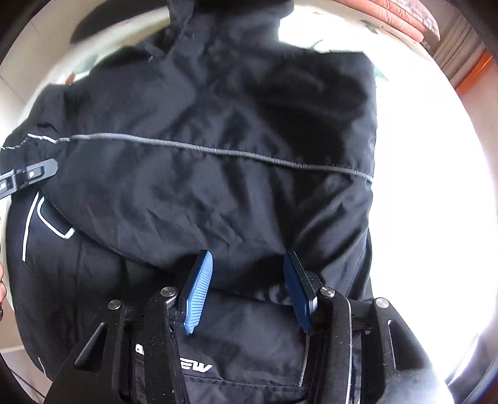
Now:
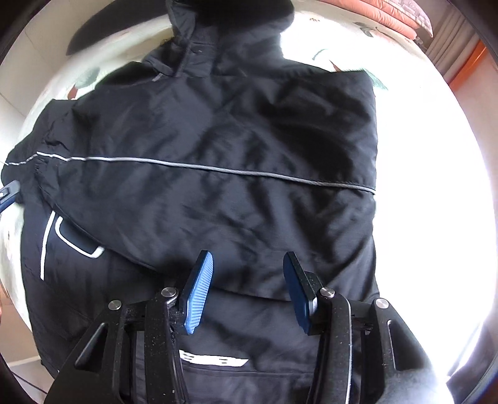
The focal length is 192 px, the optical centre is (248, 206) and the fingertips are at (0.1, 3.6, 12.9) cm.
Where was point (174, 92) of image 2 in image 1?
[159, 71]
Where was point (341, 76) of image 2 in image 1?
[336, 55]
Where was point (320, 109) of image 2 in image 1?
[311, 87]
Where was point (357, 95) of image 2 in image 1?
[354, 73]
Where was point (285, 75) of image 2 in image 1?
[278, 55]
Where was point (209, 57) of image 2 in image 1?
[201, 40]
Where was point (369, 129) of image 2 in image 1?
[367, 109]
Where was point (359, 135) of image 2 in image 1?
[355, 114]
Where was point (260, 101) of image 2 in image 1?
[247, 80]
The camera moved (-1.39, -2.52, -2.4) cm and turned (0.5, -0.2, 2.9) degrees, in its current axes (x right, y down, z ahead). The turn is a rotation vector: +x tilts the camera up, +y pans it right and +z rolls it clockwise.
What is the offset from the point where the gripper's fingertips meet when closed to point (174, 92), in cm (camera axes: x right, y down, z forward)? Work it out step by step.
Same point in image 1: (159, 71)
Lens distortion: too large to triangulate
Estimated depth ≈ 18.5 cm
Right of the camera ≈ -8.8 cm
Down from the camera ≈ -13.5 cm
Offset = (right, down, depth) − fingertips = (-8.8, -13.5, 18.5) − (0.1, 3.6, 12.9) = (-8.9, -17.1, 5.6) cm
Between the fingers? no
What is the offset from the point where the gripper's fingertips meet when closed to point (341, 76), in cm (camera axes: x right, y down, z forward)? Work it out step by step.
Same point in image 1: (336, 55)
Lens distortion: too large to triangulate
Estimated depth ≈ 15.9 cm
Right of the camera ≈ 10.4 cm
Down from the camera ≈ -14.5 cm
Offset = (right, down, depth) − fingertips = (10.4, -14.5, 15.9) − (0.1, 3.6, 12.9) = (10.3, -18.1, 3.0) cm
Between the fingers? no
